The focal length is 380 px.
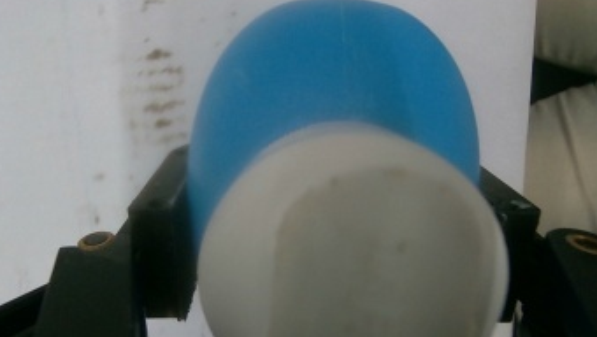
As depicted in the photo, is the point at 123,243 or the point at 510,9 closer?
the point at 123,243

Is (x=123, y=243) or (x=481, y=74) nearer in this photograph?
(x=123, y=243)

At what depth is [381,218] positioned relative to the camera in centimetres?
6.1

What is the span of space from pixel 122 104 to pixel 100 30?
1.97 inches

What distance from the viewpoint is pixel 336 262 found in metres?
0.061

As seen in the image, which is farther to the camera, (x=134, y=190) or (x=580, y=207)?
(x=580, y=207)

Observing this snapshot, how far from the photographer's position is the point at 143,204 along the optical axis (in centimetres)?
7.7

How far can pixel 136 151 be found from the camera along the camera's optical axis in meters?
0.257

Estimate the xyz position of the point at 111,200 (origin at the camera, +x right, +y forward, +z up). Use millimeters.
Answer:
(-133, 264, -23)

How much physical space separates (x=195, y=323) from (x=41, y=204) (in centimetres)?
14.2

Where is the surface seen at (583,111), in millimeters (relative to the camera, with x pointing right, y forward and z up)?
(289, 401, 58)

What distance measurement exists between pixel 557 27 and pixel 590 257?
39.6 centimetres

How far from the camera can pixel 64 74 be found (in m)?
0.247

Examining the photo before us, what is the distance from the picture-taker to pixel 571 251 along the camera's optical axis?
7.4 cm

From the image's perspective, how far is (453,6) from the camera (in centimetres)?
23.8

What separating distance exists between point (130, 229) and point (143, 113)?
0.197 meters

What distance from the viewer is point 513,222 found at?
3.18 inches

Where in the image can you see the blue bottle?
(332, 85)
